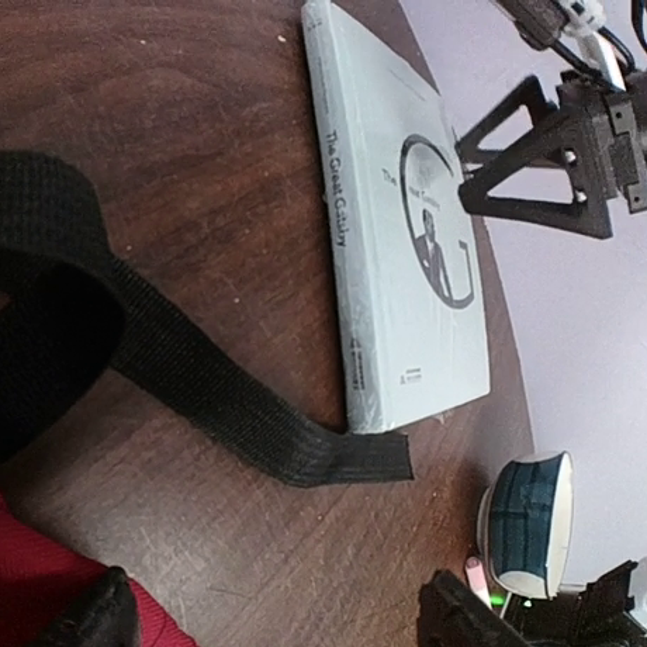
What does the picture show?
A white copy of The Great Gatsby lies on a dark wooden table beside a black strap, with a blue and white bowl and black robot parts nearby.

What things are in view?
Book, black strap, blue and white bowl, red fabric, robot grippers, table

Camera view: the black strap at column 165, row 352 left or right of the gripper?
left

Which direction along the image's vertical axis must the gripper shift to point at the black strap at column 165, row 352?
up

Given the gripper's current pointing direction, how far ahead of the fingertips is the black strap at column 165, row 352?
5.8 cm

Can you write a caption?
A robot's view of a book and a black strap on a wooden table.

